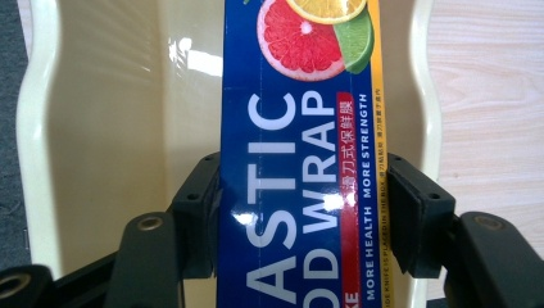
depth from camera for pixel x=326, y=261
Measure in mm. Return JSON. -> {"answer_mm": 83}
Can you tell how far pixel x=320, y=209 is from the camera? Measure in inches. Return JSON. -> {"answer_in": 3.3}
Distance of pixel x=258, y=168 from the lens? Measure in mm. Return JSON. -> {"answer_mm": 86}
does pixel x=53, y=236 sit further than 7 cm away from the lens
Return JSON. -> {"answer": true}
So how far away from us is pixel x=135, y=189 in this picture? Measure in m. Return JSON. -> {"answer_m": 0.183}
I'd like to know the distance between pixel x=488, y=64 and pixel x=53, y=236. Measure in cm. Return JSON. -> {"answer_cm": 38.4}
